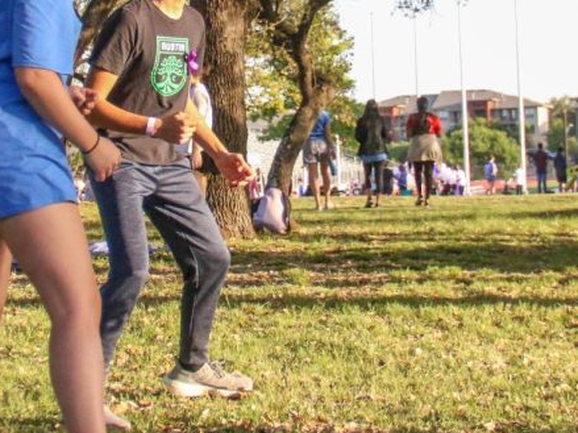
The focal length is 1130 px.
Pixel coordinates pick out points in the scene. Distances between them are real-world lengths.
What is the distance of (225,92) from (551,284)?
188 inches

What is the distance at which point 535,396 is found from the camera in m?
4.92

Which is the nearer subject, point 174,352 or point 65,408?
point 65,408

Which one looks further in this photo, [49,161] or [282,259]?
[282,259]

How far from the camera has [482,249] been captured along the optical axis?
10522mm

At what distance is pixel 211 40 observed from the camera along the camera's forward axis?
38.1 feet

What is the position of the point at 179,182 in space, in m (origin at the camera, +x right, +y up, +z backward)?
(-0.45, 0.14, -4.70)

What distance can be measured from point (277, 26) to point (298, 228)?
7.65 metres

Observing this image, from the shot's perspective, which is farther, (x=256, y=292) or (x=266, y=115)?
(x=266, y=115)

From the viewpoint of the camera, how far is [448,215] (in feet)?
49.6

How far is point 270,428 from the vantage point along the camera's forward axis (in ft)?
14.8

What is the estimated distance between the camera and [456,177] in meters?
51.6

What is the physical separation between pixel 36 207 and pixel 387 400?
7.28 feet

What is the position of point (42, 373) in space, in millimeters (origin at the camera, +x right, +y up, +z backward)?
(-1175, -746, -5581)

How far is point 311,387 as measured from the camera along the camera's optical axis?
517 cm

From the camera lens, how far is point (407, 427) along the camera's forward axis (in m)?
4.48

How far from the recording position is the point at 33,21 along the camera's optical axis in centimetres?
316

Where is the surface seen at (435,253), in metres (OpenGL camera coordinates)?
(1.33, -0.34, -10.26)

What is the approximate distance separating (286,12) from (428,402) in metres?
16.8

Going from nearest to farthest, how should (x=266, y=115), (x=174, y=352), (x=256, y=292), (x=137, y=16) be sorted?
(x=137, y=16), (x=174, y=352), (x=256, y=292), (x=266, y=115)

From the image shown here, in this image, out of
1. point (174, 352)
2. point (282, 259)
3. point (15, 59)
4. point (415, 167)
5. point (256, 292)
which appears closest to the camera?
point (15, 59)

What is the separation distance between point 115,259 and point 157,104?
0.63m

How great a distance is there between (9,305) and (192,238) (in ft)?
10.6
